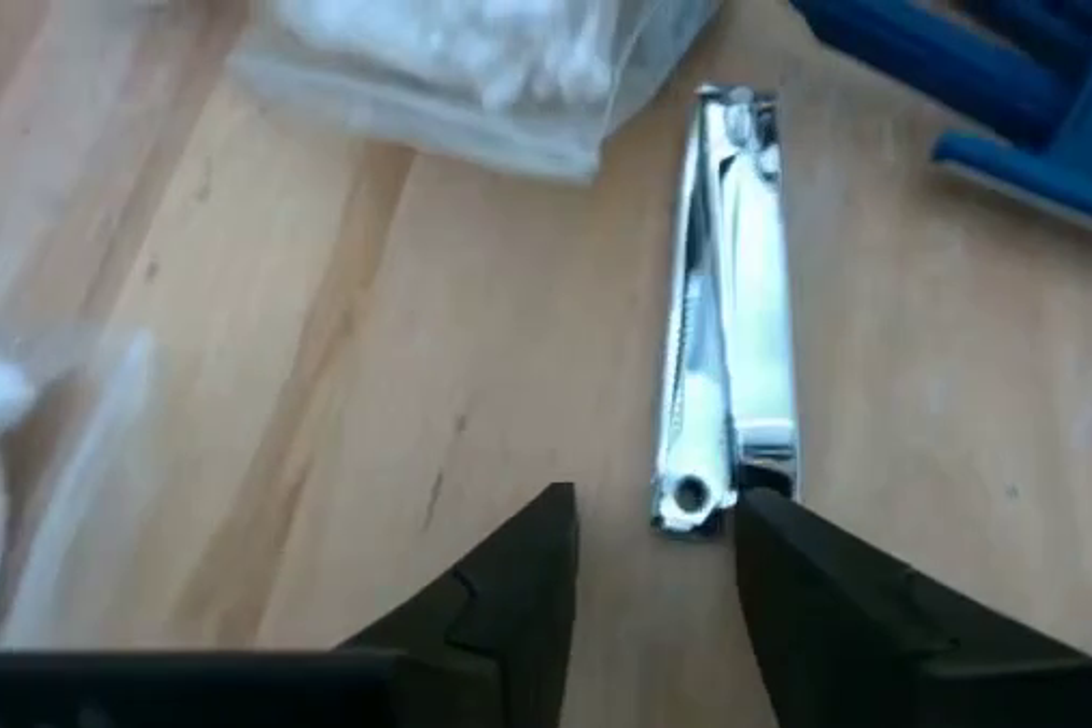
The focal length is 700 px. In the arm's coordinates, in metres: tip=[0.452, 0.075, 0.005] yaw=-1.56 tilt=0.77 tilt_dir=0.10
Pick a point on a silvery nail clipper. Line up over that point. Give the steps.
Silvery nail clipper: at (726, 401)
Spot straight below the gripper: (653, 508)
Offset right in the picture ≈ 0.012 m
Offset up in the picture ≈ 0.017 m
Picture right, in the arm's axes = (cos(yaw), sin(yaw)) = (cos(-1.56), sin(-1.56)) = (0.011, -1.000)
Picture up, in the arm's axes = (-sin(yaw), cos(yaw)) = (1.000, 0.011)
Move = offset right · picture right + offset up · picture up = 0.012 · (0.011, -1.000) + 0.017 · (1.000, 0.011) = (0.017, -0.012) m
New position = tip + move = (0.452, 0.075) + (0.017, -0.012) = (0.469, 0.063) m
Length of the move = √(0.017² + (-0.012)²) = 0.021 m
Lined up before the move (within 0.02 m)? 0.021 ≥ 0.02, so no
